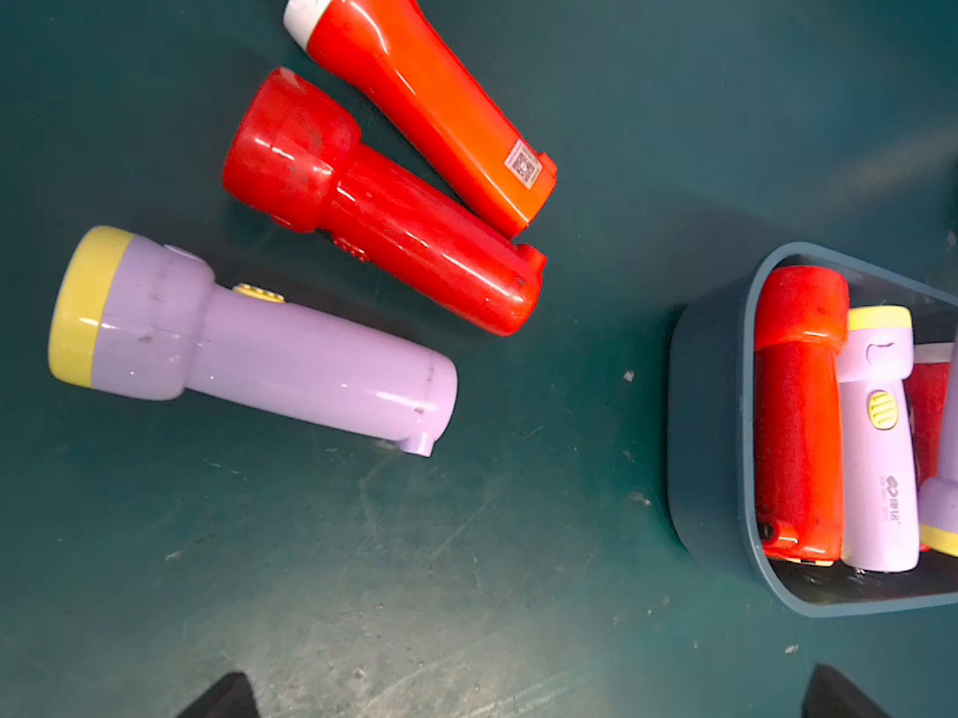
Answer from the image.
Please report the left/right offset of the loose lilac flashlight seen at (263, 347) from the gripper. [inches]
left: 3.3
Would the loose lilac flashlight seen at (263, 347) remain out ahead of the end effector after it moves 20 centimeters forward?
No
